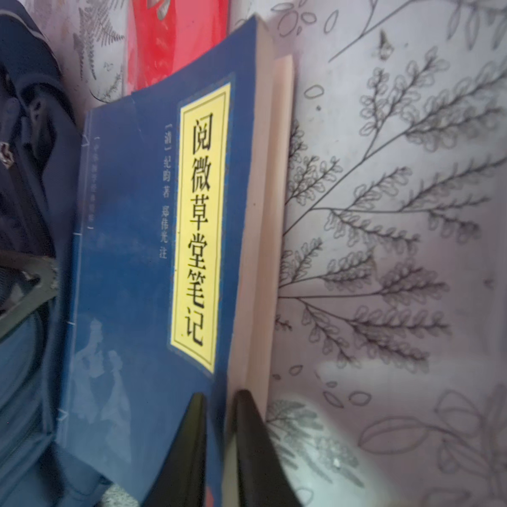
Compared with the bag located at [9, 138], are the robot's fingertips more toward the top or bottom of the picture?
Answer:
Bottom.
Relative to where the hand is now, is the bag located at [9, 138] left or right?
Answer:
left
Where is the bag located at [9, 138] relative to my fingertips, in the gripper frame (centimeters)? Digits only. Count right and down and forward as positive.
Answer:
[-14.8, -6.1, 15.4]
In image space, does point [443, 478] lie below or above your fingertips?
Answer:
Below.
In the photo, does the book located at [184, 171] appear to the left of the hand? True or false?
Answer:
True.
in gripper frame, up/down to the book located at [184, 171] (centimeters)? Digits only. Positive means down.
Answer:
-6.3
